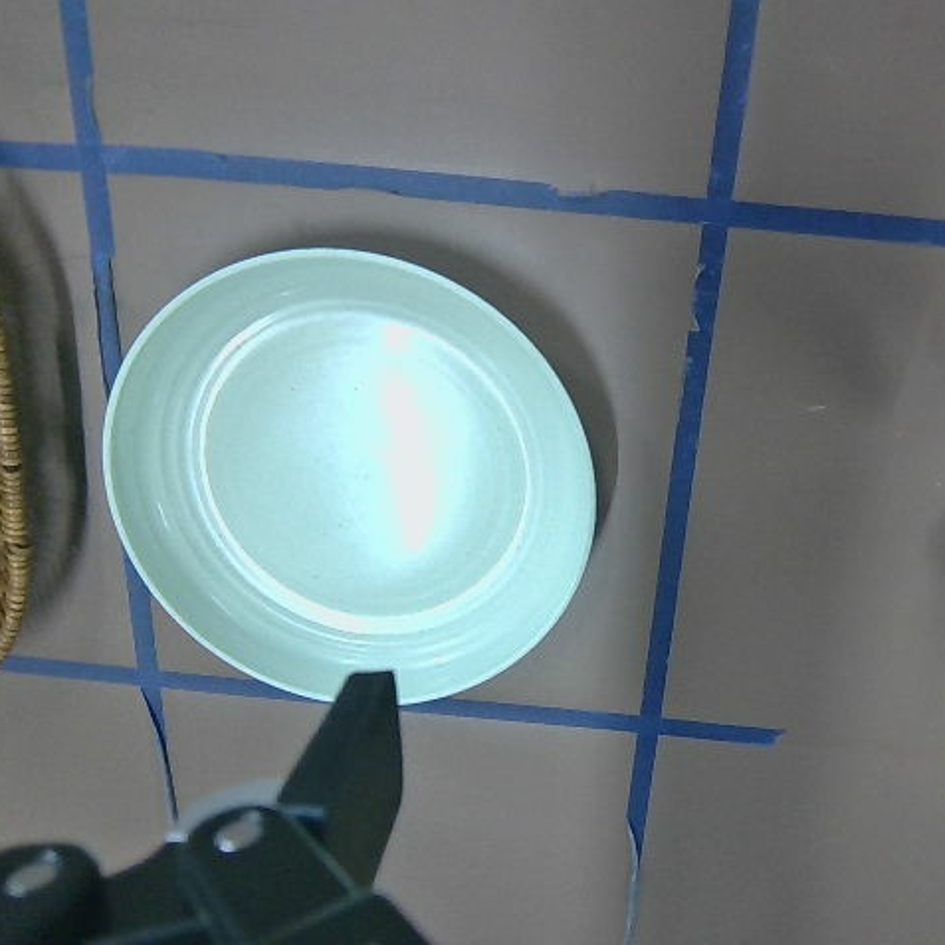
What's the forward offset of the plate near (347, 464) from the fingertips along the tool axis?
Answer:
22.6 cm
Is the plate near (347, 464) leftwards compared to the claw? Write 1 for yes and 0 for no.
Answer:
1
